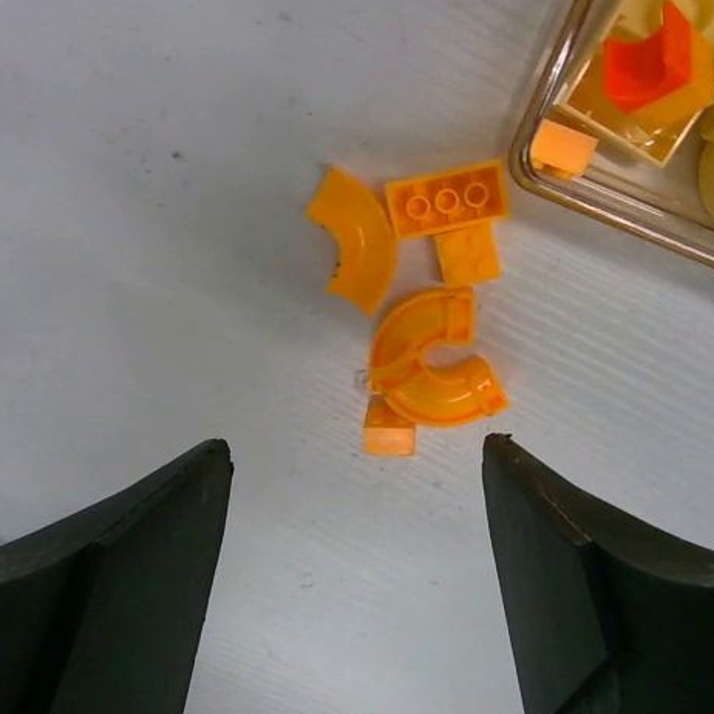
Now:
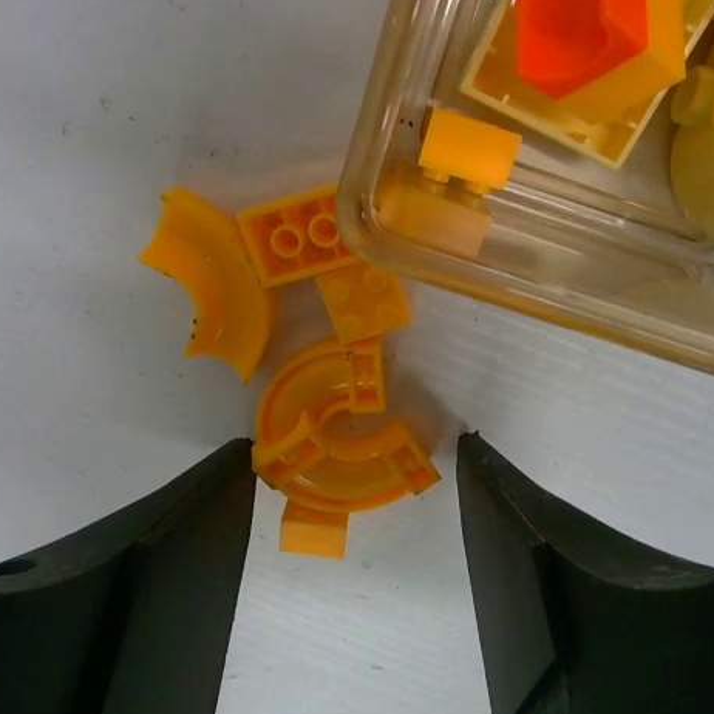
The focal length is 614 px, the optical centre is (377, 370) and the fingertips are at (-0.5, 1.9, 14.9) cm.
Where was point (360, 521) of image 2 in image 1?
[437, 443]
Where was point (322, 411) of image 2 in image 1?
[424, 342]
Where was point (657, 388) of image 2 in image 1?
[679, 346]
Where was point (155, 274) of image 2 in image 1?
[312, 225]
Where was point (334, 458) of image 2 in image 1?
[431, 379]
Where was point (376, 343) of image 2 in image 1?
[471, 292]
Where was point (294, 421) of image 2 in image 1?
[403, 347]
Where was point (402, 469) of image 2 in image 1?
[481, 395]
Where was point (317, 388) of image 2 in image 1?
[422, 324]
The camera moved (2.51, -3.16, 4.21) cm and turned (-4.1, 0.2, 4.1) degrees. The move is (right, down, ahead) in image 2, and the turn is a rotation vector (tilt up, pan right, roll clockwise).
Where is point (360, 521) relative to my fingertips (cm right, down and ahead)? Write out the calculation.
In image 1: (437, 443)
Lens distortion: small
With the camera's turn undone = (437, 443) rotated by (4.1, -0.2, -4.1) degrees = (438, 394)
Parallax in y = 394 − 521 = -127 px
Pixels from centre = 394 − 370 = 24 px
Depth = (focal length × move down − pixels from centre × move ahead) / parallax = (614 × (-3.16) − 24 × 4.21) / (-127) = (-1940.24 − 101.04) / (-127) = -2041.28 / (-127) = 16.1 cm
Right of the camera = (x − centre x) × depth / focal length = (360 − 377) × 16.1 / 614 = -0.4 cm
Down from the camera = (y − centre y) × depth / focal length = (521 − 370) × 16.1 / 614 = 4.0 cm
Offset = (right, down, depth) − fingertips = (-0.4, 4.0, 16.1) − (-0.5, 1.9, 14.9) = (0.1, 2.1, 1.2) cm
Between the fingers? no
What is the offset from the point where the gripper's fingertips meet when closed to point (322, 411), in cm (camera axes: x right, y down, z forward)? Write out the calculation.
In image 1: (424, 342)
Lens distortion: small
With the camera's turn undone = (424, 342) rotated by (4.1, -0.2, -4.1) degrees = (418, 295)
Parallax in y = 295 − 411 = -116 px
Pixels from centre = 295 − 370 = -75 px
Depth = (focal length × move down − pixels from centre × move ahead) / parallax = (614 × (-3.16) − (-75) × 4.21) / (-116) = (-1940.24 − (-315.75)) / (-116) = -1624.49 / (-116) = 14.0 cm
Right of the camera = (x − centre x) × depth / focal length = (322 − 377) × 14.0 / 614 = -1.3 cm
Down from the camera = (y − centre y) × depth / focal length = (411 − 370) × 14.0 / 614 = 0.9 cm
Offset = (right, down, depth) − fingertips = (-1.3, 0.9, 14.0) − (-0.5, 1.9, 14.9) = (-0.8, -1.0, -0.9) cm
Between the fingers? maybe
